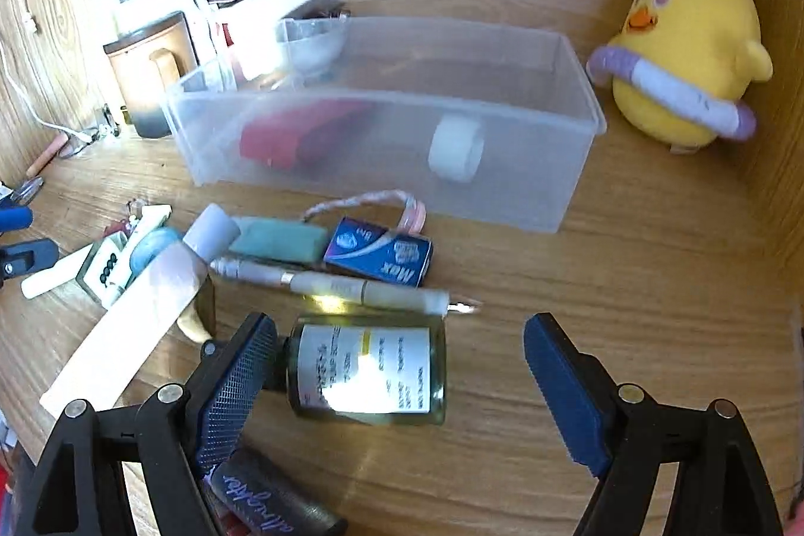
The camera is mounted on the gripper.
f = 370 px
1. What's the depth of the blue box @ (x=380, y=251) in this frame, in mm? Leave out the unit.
179
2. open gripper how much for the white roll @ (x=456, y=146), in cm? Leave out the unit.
2.5
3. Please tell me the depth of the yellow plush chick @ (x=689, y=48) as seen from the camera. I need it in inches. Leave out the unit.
6.9
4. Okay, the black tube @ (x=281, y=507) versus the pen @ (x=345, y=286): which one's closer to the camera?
black tube
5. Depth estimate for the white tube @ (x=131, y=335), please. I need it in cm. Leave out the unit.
12.7
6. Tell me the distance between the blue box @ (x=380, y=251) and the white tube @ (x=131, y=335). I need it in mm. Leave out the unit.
128
